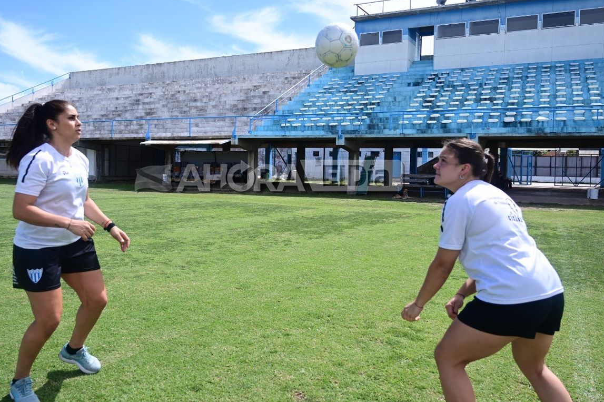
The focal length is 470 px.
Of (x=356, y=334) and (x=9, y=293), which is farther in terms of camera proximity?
(x=9, y=293)

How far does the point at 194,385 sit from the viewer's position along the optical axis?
3.03m

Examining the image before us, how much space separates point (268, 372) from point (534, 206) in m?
14.8

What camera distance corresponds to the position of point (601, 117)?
16905 millimetres

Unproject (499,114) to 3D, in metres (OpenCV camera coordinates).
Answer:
(7.53, -3.32, 18.24)

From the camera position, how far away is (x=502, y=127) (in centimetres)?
1765

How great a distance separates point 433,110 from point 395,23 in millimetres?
8534

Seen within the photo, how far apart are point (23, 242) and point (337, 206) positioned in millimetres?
12000

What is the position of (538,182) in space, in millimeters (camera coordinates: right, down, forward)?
(18619, -1514, 38165)

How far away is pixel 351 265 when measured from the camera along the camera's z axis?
249 inches

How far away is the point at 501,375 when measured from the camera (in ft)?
11.1

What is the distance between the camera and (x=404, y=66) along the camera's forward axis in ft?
84.2

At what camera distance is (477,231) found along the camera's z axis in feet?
7.34

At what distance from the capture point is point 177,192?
805 inches

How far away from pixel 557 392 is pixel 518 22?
83.1 feet

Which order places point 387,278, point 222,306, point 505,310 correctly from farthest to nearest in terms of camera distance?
point 387,278 > point 222,306 > point 505,310

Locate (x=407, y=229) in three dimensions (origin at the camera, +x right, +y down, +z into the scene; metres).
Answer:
(2.12, 0.57, 9.61)

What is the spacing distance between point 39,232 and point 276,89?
92.0ft

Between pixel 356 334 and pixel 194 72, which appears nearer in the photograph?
pixel 356 334

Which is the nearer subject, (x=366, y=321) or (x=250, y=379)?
(x=250, y=379)

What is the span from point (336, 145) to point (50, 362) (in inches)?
734

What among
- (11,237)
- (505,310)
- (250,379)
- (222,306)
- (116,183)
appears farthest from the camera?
(116,183)

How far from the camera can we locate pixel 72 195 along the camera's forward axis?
9.24 feet
